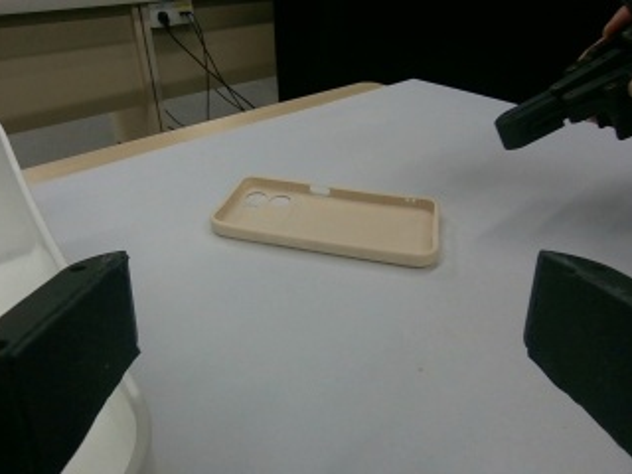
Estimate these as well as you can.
Between pixel (364,293) and pixel (99,315), what's closest to the camera?
Answer: Pixel (99,315).
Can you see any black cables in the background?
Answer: Yes, near the wall
Determine the distance from pixel (494,453) to pixel (334,265).
Answer: 14.8 cm.
How much distance separates the camera from the case at (332,218)?
Answer: 35.3 cm.
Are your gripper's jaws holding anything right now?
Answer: No, there is nothing held between the jaws.
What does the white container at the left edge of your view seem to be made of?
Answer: It seems to be made of smooth plastic.
Depth check: which is nearer the camera, pixel (514,232) or pixel (494,453)?
Answer: Pixel (494,453).
